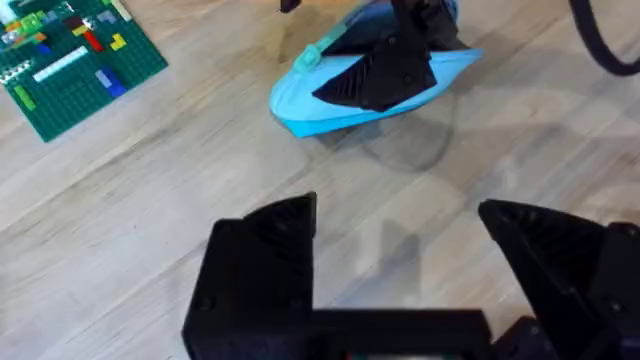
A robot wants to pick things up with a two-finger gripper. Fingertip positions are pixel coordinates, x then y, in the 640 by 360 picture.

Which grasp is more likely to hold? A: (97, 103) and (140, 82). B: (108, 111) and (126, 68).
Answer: A

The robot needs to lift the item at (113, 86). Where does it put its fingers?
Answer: [[97, 90], [127, 73]]

